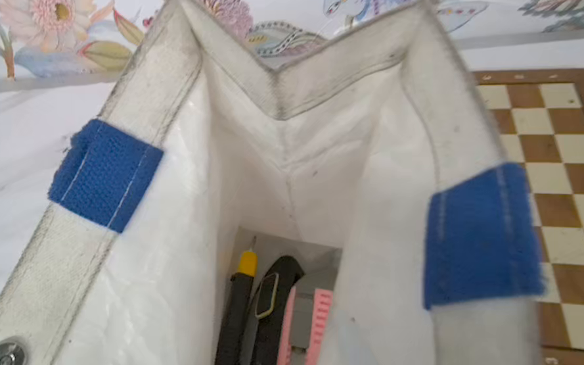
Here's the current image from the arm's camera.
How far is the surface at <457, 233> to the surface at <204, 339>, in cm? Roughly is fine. The distance is about 12 cm.
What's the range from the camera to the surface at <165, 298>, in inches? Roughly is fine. About 7 in from the camera.
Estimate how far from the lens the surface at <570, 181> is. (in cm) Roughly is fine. 36 cm, roughly.
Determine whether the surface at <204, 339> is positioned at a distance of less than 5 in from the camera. no
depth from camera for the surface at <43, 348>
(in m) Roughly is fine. The camera is 0.15 m from the surface at <43, 348>.
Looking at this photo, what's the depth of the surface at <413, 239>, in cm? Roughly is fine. Depth: 16 cm.
